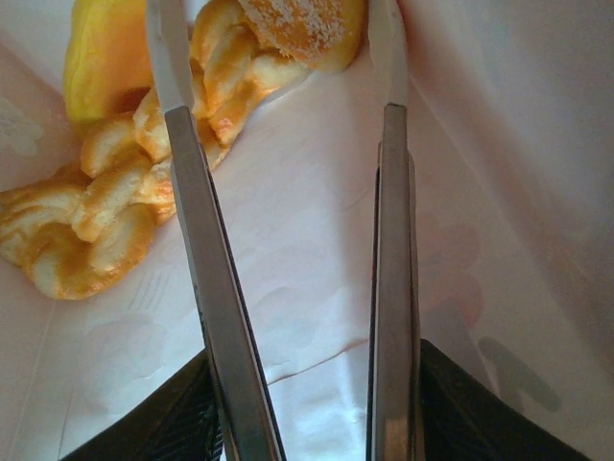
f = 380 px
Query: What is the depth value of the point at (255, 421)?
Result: 75mm
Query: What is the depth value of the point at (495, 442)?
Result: 52mm
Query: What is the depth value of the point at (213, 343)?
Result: 81mm
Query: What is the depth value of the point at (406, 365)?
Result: 80mm
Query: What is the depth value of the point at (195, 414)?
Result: 70mm
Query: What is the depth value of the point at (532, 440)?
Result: 52mm
